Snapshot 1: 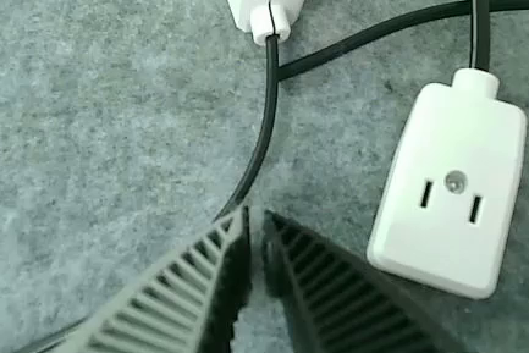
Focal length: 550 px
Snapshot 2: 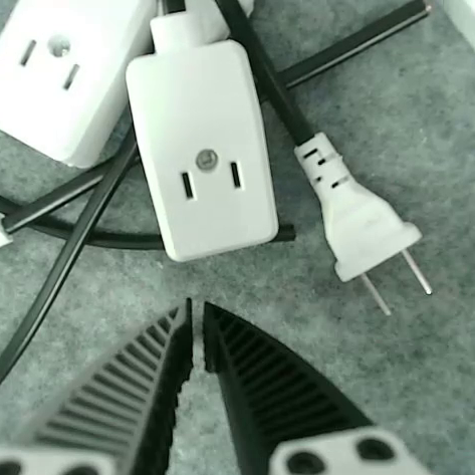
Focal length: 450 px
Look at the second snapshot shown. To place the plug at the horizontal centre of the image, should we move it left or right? left
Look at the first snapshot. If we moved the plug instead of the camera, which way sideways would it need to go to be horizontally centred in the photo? left
